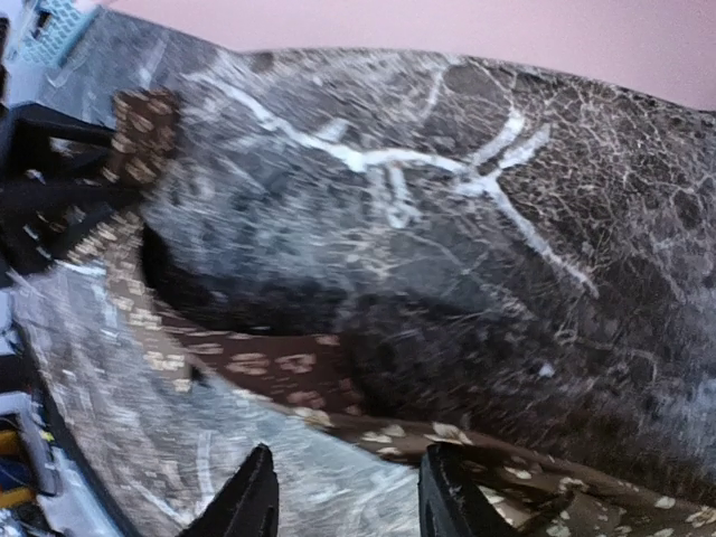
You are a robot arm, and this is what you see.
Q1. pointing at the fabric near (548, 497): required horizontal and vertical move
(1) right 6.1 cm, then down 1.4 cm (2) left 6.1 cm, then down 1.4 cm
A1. (1) right 6.1 cm, then down 1.4 cm

